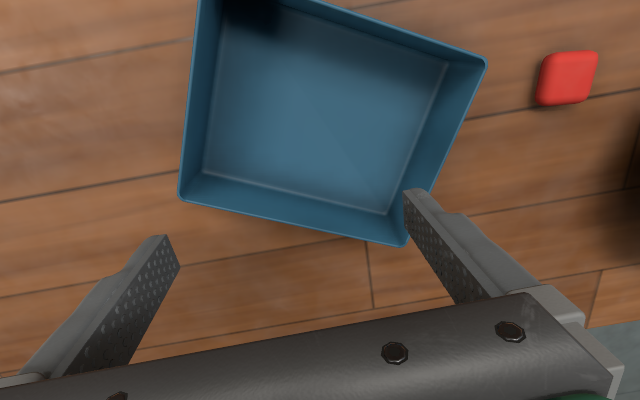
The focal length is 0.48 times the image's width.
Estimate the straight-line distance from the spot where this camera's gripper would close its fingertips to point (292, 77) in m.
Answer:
0.200

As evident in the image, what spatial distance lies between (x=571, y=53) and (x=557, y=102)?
0.044m

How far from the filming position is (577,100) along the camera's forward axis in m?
0.312

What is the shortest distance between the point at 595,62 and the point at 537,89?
0.161ft

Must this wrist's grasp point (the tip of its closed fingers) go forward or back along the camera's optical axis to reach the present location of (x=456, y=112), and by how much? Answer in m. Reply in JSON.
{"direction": "forward", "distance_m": 0.121}

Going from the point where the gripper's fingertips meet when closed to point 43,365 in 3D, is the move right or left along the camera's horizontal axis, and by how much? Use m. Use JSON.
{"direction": "left", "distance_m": 0.058}

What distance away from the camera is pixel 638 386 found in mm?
1984

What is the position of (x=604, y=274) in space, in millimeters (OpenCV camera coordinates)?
(393, 103, 436)

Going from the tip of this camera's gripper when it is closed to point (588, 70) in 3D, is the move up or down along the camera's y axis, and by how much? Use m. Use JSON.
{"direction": "up", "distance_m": 0.137}

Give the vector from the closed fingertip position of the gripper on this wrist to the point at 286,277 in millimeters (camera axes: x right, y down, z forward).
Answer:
(-28, 85, 253)

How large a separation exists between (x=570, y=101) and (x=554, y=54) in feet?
0.164

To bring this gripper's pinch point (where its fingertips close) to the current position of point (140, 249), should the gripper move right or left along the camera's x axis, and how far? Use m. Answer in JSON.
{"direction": "left", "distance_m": 0.062}

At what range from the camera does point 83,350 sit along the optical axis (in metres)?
0.088

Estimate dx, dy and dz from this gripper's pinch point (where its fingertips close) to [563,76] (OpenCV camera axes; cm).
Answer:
(24.7, -13.2, 14.8)

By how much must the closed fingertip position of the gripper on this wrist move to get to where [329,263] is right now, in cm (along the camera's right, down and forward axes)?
(2.7, 6.6, 24.8)

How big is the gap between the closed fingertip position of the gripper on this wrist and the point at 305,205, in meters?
0.184

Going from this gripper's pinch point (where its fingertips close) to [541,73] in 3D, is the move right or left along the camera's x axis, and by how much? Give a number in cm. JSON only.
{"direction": "right", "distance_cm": 23.2}

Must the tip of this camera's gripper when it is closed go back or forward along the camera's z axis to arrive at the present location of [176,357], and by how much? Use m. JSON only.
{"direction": "back", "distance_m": 0.088}

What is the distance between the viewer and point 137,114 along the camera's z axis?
31.1cm

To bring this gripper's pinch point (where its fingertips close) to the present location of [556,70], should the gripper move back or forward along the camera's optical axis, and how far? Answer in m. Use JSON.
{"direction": "forward", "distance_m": 0.147}
